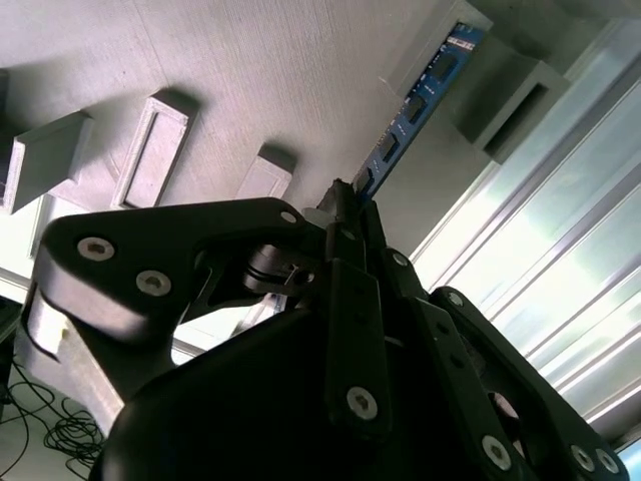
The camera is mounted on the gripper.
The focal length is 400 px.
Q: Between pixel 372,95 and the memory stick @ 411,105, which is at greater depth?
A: Pixel 372,95.
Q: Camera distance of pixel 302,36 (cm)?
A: 15.1 centimeters.
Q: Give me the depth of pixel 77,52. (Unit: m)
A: 0.156 meters.
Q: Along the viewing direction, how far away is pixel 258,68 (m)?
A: 0.158 meters.
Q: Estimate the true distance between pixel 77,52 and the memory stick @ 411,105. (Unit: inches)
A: 5.2 inches.
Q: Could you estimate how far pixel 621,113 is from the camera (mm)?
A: 168 millimeters.
